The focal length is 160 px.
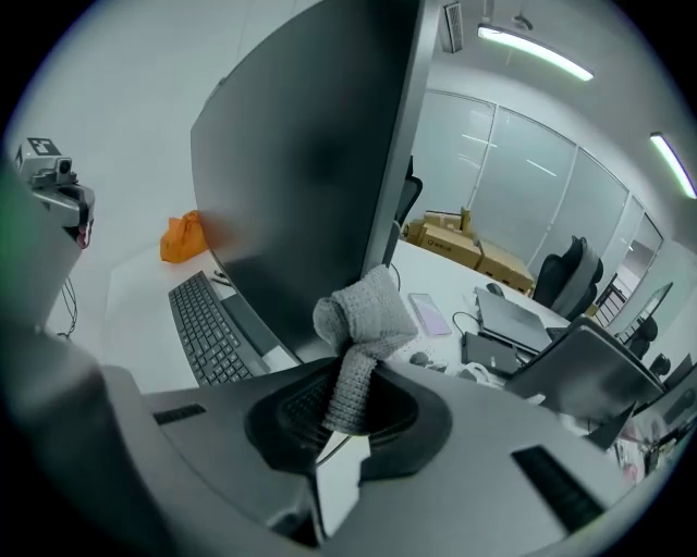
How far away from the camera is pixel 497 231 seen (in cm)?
176.9

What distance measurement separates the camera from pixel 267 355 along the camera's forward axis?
0.308m

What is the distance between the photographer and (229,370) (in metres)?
0.244

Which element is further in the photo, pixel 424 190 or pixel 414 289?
pixel 424 190

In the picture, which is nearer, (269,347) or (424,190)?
(269,347)

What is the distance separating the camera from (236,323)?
1.121 feet

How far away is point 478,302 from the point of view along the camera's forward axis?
1.668ft

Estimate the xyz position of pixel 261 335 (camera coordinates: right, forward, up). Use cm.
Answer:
(-19.9, 33.5, -13.1)

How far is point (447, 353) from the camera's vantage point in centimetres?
36.2

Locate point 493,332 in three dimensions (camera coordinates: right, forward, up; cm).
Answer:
(44.7, 40.5, -17.1)

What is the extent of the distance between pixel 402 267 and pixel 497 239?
220.8 cm

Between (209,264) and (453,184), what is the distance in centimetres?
260.7

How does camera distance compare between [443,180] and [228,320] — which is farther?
[443,180]

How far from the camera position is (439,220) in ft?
6.537

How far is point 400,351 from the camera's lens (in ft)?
1.090

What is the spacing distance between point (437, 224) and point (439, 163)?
0.838 m

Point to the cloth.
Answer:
(365, 317)

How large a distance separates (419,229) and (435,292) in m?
1.976
